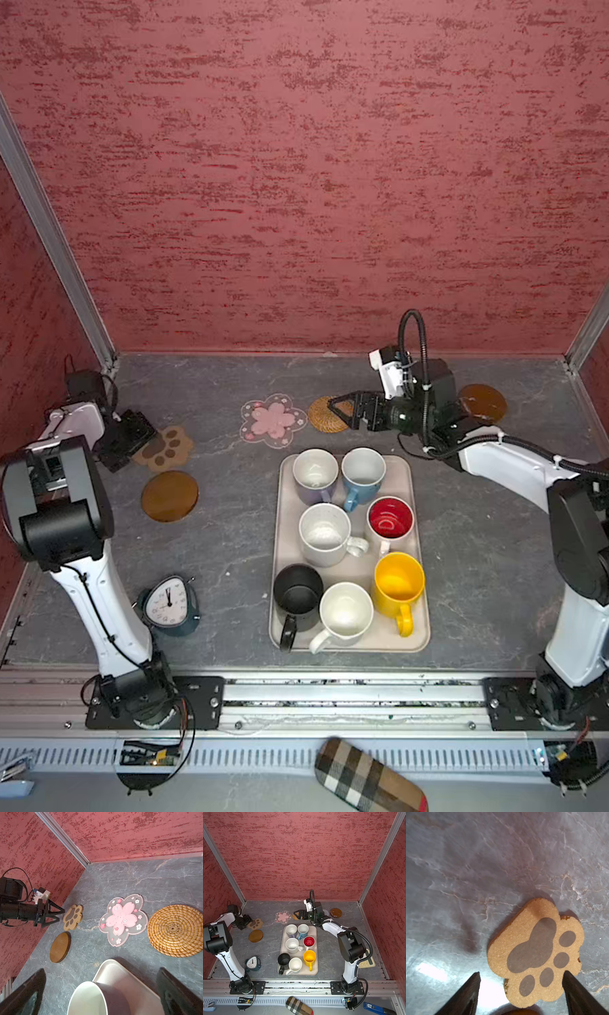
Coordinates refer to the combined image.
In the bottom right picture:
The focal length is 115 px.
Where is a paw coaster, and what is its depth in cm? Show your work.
Location: (534, 952)
Opposite edges: (504, 991), (573, 917)
Span in pixels = √((573 - 504)² + (991 - 917)²) = 101 px
Physical span ≈ 11.0 cm
Distance from the camera = focal length × physical span / span in pixels = 115 × 11.0 / 101 = 12.5 cm
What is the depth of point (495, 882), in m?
0.10
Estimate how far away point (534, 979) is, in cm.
13.4
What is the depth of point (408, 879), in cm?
8.4
